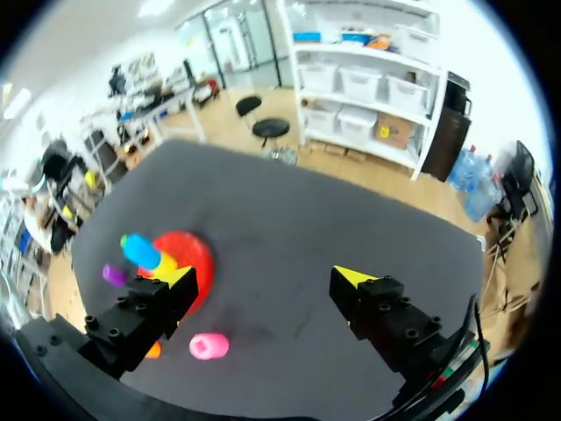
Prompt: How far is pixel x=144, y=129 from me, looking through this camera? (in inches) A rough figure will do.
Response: around 110 in

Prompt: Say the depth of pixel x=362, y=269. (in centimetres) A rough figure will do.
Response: around 26 cm

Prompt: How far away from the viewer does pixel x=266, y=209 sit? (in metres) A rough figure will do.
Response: around 0.37 m

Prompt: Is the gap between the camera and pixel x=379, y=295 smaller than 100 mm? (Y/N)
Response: Y

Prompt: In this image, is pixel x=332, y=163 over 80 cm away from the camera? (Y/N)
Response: Y

